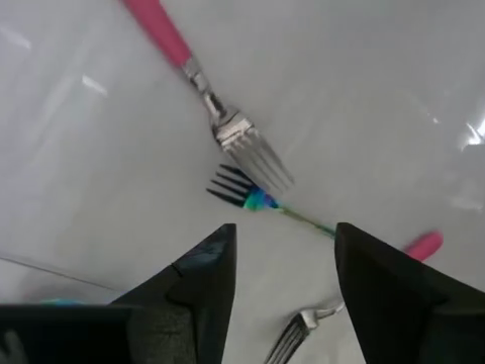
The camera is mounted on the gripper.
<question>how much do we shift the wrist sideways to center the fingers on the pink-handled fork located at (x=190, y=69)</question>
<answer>0.047 m to the left to line up with the pink-handled fork located at (x=190, y=69).</answer>
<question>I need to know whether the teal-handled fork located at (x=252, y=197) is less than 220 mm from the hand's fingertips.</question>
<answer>yep</answer>
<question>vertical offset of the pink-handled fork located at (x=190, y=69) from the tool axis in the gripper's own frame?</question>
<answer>The gripper's vertical error to the pink-handled fork located at (x=190, y=69), expressed in its own frame, is 0.054 m up.</answer>
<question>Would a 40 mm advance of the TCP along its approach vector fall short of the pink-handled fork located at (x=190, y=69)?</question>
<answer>yep</answer>
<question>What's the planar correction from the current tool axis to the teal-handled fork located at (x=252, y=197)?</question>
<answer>To center the teal-handled fork located at (x=252, y=197) on the tool axis, the gripper moves 0.011 m to the left and 0.030 m down.</answer>
